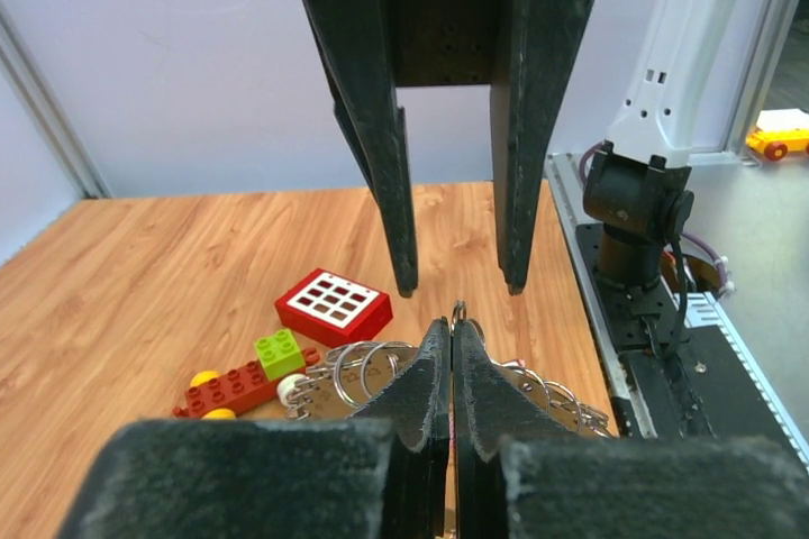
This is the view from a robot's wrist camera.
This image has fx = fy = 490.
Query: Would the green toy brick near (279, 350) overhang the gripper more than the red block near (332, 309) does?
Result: no
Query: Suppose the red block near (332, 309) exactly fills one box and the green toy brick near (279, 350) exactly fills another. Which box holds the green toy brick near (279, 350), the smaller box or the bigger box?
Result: the smaller box
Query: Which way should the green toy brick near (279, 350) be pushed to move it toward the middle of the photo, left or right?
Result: right
